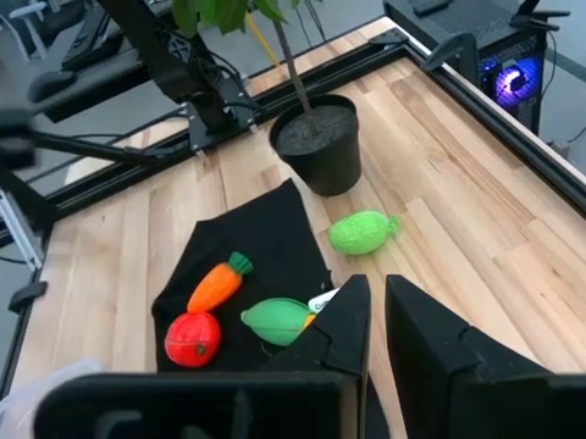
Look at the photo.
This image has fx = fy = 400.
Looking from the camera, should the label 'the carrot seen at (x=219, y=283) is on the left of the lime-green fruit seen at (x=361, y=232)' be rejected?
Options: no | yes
no

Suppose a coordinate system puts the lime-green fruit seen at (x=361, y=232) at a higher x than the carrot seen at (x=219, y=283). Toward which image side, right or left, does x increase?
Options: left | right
right

